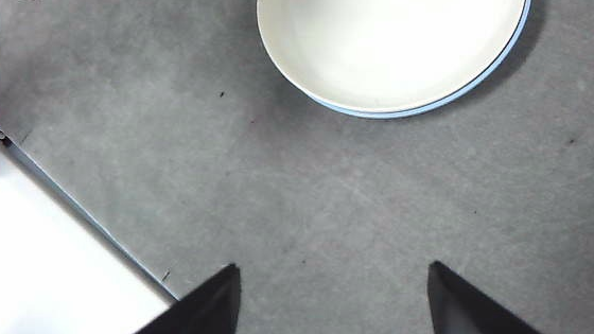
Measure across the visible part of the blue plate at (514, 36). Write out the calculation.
Physical size ≈ 20.3 cm
Edge pixels: (257, 14), (527, 14)
Size in pixels = 527 - 257 = 270 px
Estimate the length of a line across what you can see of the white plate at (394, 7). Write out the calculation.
Physical size ≈ 20.3 cm
Edge pixels: (257, 14), (527, 14)
Size in pixels = 527 - 257 = 270 px
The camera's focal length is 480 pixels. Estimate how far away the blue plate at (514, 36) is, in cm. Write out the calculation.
Depth = focal length × physical size / size in pixels = 480 × 20.3 / 270 = 36.1 cm
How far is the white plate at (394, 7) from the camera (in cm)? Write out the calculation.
Depth = focal length × physical size / size in pixels = 480 × 20.3 / 270 = 36.1 cm
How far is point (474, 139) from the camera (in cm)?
34.2
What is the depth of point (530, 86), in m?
0.342
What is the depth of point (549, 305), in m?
0.297
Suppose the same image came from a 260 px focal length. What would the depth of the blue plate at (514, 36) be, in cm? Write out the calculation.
Depth = focal length × physical size / size in pixels = 260 × 20.3 / 270 = 19.5 cm
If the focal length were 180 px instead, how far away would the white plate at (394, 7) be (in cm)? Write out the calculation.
Depth = focal length × physical size / size in pixels = 180 × 20.3 / 270 = 13.5 cm
